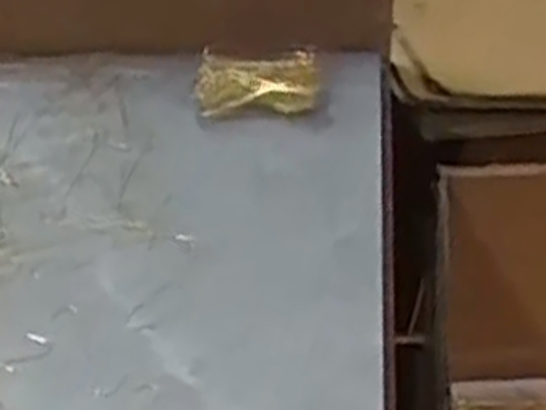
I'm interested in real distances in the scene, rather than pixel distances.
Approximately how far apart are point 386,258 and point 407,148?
0.569 feet

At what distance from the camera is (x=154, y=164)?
1.991 ft

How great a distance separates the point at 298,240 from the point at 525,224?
243 mm

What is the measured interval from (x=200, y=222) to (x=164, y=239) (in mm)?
21

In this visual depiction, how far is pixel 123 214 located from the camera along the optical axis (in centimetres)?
56.9

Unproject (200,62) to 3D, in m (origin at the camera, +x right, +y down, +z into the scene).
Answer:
(-0.044, -0.086, 0.665)

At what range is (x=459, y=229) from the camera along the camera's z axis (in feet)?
2.366

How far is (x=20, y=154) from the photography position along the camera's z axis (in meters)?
0.619

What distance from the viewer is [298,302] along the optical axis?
1.654 ft

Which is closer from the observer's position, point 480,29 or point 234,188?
point 234,188

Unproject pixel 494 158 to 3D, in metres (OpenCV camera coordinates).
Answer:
(0.143, -0.030, 0.715)

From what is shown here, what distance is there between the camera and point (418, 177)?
2.271 feet

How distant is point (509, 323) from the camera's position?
2.550 feet

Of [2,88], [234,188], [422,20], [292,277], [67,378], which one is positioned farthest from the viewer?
[422,20]

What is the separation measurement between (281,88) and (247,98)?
0.066 feet

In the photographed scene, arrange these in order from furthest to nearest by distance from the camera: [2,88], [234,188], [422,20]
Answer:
[422,20], [2,88], [234,188]

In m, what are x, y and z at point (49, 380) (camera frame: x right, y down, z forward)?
(-0.097, 0.076, 0.469)

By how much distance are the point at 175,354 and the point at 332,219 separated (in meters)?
0.118

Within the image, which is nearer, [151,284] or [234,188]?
[151,284]

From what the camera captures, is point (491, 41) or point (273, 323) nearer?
point (273, 323)

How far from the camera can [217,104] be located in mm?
635

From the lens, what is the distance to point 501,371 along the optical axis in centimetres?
80.2

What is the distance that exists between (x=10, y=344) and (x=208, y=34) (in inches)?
12.13
